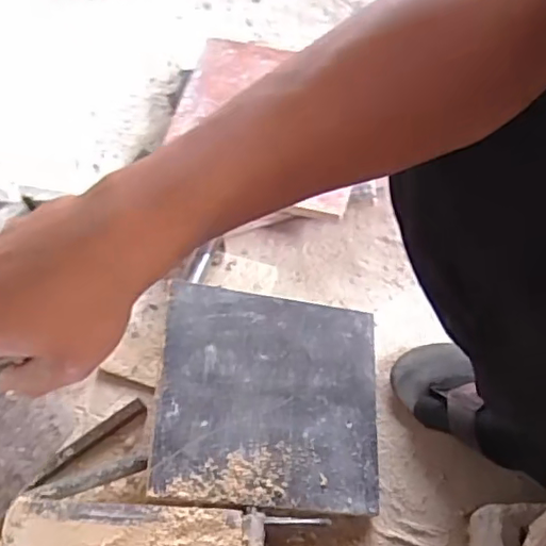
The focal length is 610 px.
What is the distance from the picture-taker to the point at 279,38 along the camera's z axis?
1.034 m

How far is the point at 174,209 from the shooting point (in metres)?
0.298

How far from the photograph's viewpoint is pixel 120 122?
0.925 metres

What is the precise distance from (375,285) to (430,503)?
28.6cm

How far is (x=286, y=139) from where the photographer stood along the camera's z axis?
0.307m

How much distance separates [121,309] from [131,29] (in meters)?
0.823

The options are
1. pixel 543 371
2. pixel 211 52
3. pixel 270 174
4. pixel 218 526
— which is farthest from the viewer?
pixel 211 52

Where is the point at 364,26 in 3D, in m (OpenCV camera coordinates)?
(0.043, -0.110, 0.315)

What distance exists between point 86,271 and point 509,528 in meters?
0.460

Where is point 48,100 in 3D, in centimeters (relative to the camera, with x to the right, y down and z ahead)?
(-31.8, -23.0, 92.9)

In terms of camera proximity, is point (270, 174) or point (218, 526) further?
point (218, 526)

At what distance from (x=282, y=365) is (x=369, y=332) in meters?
0.128

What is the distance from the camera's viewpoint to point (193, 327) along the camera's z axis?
67.4cm

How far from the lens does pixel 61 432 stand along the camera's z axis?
1.255ft

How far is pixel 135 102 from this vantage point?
946 millimetres

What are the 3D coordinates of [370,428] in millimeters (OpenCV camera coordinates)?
(112, 180, 673)

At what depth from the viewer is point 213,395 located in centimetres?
63.6

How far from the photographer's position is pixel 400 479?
0.659m

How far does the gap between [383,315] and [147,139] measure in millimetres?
416

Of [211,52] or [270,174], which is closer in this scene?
[270,174]

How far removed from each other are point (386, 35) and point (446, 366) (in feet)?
1.548

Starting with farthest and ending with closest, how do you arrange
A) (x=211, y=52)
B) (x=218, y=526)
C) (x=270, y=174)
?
(x=211, y=52) → (x=218, y=526) → (x=270, y=174)
